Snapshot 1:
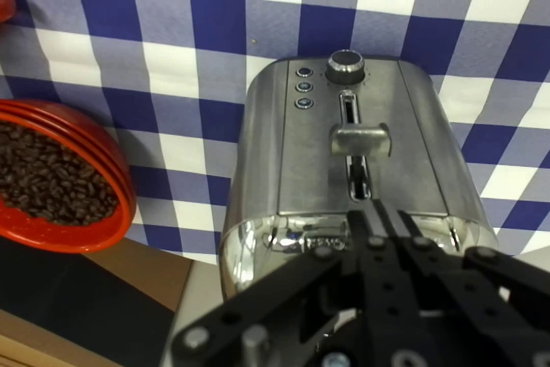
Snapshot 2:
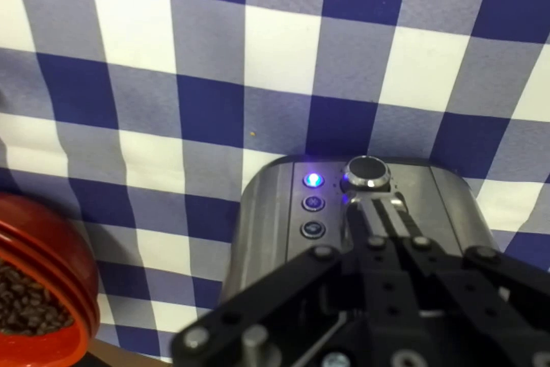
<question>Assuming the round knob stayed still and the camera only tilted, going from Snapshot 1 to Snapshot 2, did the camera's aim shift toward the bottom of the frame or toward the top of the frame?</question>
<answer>toward the top of the frame</answer>
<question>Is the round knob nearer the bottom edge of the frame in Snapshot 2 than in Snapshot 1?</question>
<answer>yes</answer>
